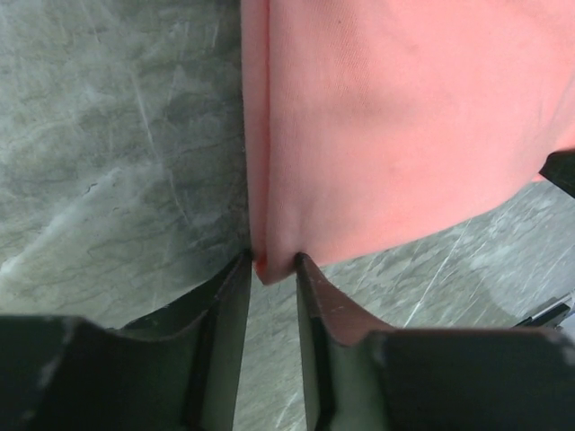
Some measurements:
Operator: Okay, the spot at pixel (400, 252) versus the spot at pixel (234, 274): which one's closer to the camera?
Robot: The spot at pixel (234, 274).
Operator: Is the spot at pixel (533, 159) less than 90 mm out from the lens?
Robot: No.
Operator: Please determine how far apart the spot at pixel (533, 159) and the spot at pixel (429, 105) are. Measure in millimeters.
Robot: 106 mm.
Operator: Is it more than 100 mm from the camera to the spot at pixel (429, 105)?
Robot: Yes.
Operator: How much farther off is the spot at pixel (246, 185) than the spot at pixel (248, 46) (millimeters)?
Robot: 29 mm.
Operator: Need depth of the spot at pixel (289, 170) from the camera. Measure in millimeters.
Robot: 129 mm.
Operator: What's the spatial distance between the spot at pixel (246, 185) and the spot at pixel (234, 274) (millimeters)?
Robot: 36 mm.
